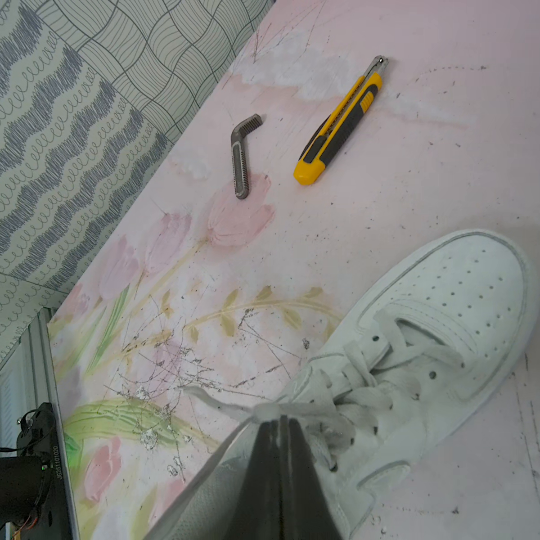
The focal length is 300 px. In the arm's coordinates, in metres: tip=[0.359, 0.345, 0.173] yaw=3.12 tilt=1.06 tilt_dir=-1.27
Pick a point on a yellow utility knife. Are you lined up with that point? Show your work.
Yellow utility knife: pixel (332, 133)
Spot straight below the gripper: (339, 440)
Gap right in the picture ≈ -0.005 m
Gap up in the picture ≈ 0.270 m
Picture right, in the arm's axes = (cos(yaw), sin(yaw)) = (cos(3.12), sin(3.12)) = (-1.000, 0.022)
Picture up, in the arm's axes = (-sin(yaw), cos(yaw)) = (-0.022, -1.000)
Move = gap right * picture right + gap up * picture up = -0.005 * (-1.000, 0.022) + 0.270 * (-0.022, -1.000) = (-0.001, -0.270) m
Target = tip + move = (0.359, 0.345) + (-0.001, -0.270) = (0.358, 0.075) m
Distance to move = sqrt((-0.001)^2 + (-0.270)^2) = 0.270 m
Lined up (within 0.02 m)? 0.270 >= 0.02, so no
